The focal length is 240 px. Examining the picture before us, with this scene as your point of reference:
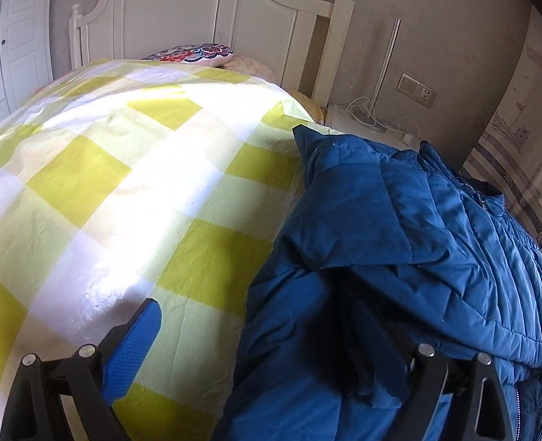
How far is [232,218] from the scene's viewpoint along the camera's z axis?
0.542 ft

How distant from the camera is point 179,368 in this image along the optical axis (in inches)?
3.78

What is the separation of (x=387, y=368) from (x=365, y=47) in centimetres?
102.4

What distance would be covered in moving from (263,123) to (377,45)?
2.717 ft

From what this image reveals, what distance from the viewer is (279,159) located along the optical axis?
0.227m

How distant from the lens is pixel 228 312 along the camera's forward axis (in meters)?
0.122

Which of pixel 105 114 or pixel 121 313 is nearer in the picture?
pixel 121 313

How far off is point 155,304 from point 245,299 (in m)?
0.050

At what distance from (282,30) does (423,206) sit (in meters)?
0.935

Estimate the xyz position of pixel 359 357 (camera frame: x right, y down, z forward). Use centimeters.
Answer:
(4.0, 6.0, 8.8)

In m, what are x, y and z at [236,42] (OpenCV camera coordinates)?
(-0.125, -0.732, 0.776)

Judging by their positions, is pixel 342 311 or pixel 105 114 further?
pixel 105 114

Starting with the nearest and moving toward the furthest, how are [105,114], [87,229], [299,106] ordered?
[87,229], [105,114], [299,106]

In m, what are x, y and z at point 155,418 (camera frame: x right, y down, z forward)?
(-0.054, 0.094, 0.075)

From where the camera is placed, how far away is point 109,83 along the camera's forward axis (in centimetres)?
18.0

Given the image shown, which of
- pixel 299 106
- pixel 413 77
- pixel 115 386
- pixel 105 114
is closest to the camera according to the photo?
pixel 115 386

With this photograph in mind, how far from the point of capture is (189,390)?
90 millimetres

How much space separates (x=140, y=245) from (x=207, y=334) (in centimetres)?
6.4

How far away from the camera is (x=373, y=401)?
7.5 centimetres

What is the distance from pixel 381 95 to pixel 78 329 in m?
1.087

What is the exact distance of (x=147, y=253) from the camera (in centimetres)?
12.7

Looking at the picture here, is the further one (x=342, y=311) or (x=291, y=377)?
(x=342, y=311)

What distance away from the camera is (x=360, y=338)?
94 millimetres
